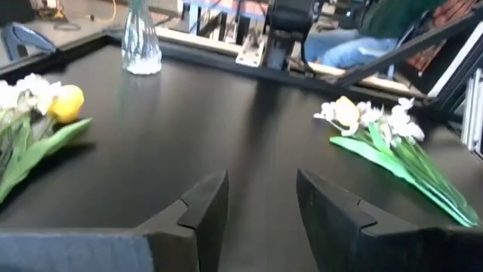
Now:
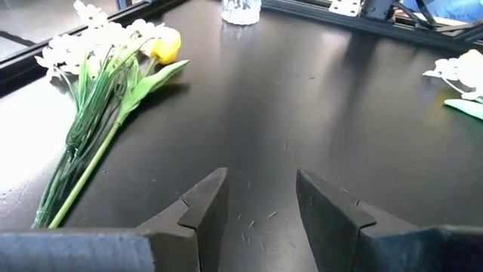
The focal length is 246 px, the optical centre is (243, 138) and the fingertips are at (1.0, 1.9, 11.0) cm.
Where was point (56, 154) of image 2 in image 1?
out of view
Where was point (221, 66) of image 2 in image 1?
[127, 118]
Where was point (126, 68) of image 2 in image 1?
[12, 132]
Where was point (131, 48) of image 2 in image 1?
[19, 110]
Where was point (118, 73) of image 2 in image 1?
[3, 138]
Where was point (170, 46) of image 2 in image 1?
[70, 103]
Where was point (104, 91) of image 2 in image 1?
out of view
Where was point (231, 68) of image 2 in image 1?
[137, 120]
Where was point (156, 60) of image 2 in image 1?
[54, 118]
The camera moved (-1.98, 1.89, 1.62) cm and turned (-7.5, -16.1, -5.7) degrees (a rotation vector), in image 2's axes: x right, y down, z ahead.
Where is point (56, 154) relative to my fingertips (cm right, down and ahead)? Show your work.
Match in image 1: out of view, so can't triangulate
Depth by eye ≈ 20.5 cm
Right of the camera ≈ -15.9 cm
Down from the camera ≈ 1.3 cm
Offset = (right, down, depth) - fingertips = (-15.9, 1.3, 20.5) - (1.0, 1.9, 11.0) = (-16.9, -0.6, 9.5) cm
Between the fingers? no
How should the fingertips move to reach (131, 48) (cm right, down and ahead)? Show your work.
Match in image 1: (19, 110)
Lens distortion: small
Without the rotation = (19, 110) rotated by (7.5, 16.1, 5.7) degrees = (122, 69)
Disparity in y = 69 - 48 = 21 px
Pixels from centre = 69 - 138 = -69 px
Depth = (focal length · move down - pixels from centre · move ahead) / disparity = (246 · 1.89 - (-69) · 1.62) / 21 = (464.94 - (-111.78)) / 21 = 576.72 / 21 = 27.5 cm
Right of the camera = (x - centre x) · depth / focal length = (131 - 243) · 27.5 / 246 = -12.5 cm
Down from the camera = (y - centre y) · depth / focal length = (48 - 138) · 27.5 / 246 = -10.1 cm
Offset = (right, down, depth) - fingertips = (-12.5, -10.1, 27.5) - (1.0, 1.9, 11.0) = (-13.5, -12.0, 16.5) cm
Between the fingers? no
